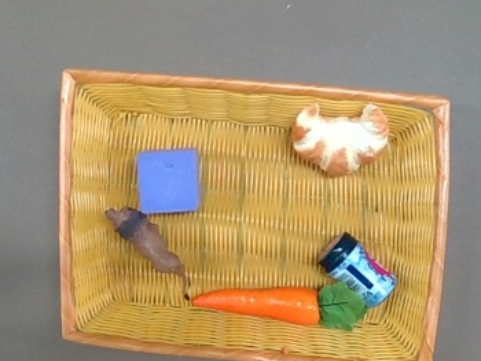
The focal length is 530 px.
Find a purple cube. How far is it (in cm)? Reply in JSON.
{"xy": [168, 173], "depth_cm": 54.1}
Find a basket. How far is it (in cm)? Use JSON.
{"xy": [271, 210], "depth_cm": 60.4}
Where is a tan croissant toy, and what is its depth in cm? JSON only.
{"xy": [338, 144], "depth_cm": 54.0}
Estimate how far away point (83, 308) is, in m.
0.572
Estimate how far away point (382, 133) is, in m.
0.534
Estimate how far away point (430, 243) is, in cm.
55.2
